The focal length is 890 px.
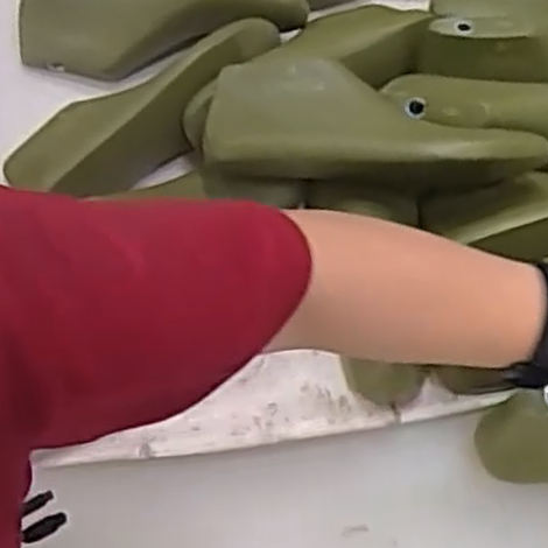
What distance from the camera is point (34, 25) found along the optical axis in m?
0.77

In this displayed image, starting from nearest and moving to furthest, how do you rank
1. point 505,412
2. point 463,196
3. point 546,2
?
point 505,412
point 463,196
point 546,2

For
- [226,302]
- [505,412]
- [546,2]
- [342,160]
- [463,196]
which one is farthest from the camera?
[546,2]

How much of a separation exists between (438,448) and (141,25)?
1.407ft

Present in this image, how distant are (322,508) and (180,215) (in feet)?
1.02

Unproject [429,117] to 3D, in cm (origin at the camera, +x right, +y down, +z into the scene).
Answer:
(11.9, -11.9, 66.9)

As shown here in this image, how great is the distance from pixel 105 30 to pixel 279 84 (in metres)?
0.20

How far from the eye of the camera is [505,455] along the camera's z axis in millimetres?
590

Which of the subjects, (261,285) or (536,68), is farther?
(536,68)

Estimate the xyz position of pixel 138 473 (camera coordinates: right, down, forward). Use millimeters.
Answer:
(-89, 131, 603)

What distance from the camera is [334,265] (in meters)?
0.41

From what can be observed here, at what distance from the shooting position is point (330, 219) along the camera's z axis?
42.9cm

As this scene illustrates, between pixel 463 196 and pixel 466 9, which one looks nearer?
pixel 463 196

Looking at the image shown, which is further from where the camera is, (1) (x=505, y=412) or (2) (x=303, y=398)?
(2) (x=303, y=398)

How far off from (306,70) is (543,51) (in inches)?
7.69

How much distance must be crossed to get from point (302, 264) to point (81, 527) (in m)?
0.29

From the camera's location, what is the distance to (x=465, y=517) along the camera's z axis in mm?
592

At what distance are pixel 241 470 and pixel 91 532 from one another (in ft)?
0.34

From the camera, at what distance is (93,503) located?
592 millimetres

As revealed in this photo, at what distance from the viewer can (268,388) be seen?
2.080ft

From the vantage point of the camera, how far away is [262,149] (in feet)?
2.09

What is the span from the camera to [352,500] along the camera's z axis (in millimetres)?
601

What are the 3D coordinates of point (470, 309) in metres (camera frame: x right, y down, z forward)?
(0.095, 0.017, 0.428)
